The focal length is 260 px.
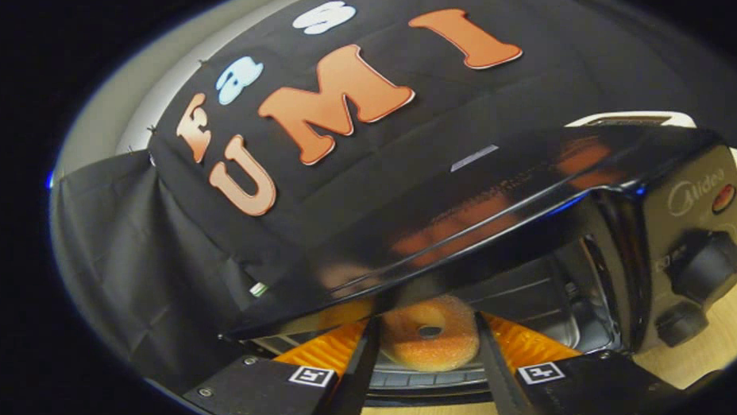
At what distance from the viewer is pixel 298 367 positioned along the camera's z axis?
0.077 meters

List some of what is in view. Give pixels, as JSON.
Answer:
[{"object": "open toaster oven", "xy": [627, 247]}, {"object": "donut", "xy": [428, 333]}]

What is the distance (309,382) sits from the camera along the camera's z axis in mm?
67

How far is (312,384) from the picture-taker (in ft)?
0.216

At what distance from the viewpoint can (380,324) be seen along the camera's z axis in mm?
133

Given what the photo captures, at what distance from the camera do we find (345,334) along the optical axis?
121 mm

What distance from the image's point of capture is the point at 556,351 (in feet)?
0.225

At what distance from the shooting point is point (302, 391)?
0.060 metres

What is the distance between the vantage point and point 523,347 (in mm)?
80
